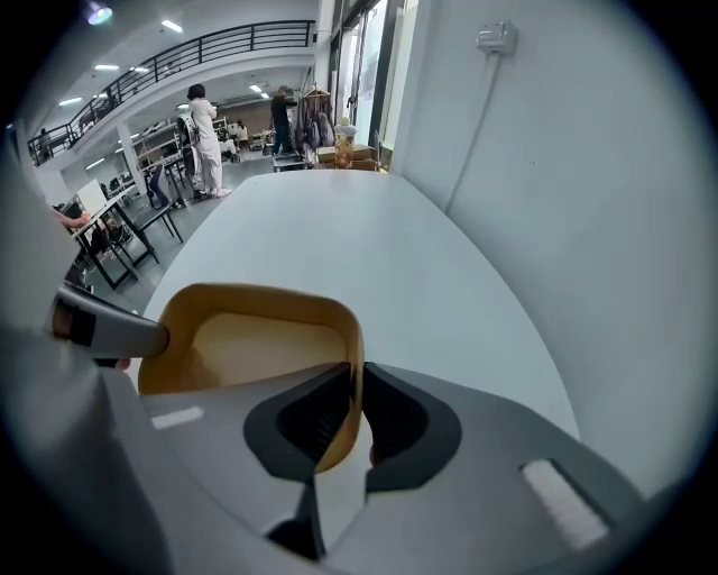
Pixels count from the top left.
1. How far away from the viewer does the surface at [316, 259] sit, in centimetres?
about 25.1cm
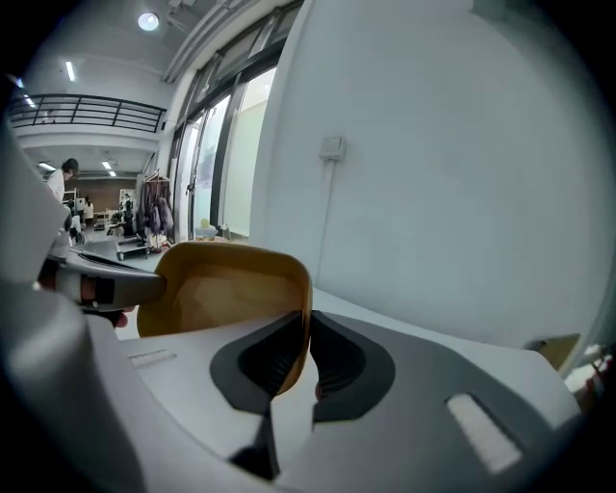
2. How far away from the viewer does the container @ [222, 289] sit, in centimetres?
about 14.0cm
